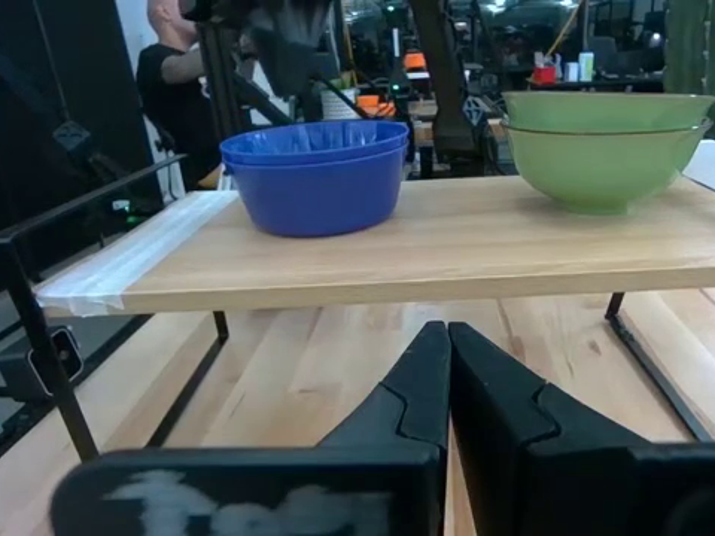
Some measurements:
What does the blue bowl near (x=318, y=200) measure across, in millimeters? 42 mm
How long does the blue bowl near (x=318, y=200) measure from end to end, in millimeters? 91 mm
